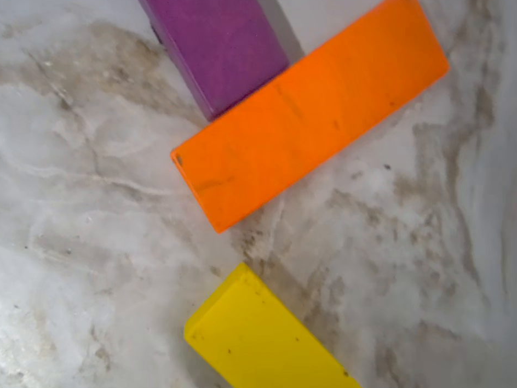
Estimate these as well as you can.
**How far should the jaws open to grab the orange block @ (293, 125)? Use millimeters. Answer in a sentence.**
The span of the orange block @ (293, 125) from edge to edge is 28 millimeters.

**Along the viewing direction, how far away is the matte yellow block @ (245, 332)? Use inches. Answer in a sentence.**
The matte yellow block @ (245, 332) appears at a camera distance of 4.7 inches.

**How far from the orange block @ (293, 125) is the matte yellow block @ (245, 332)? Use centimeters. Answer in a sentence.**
Between the matte yellow block @ (245, 332) and the orange block @ (293, 125), the distance is 6.3 centimeters.

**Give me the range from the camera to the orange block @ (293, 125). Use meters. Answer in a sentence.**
From where the picture was taken, the orange block @ (293, 125) is about 0.114 meters away.

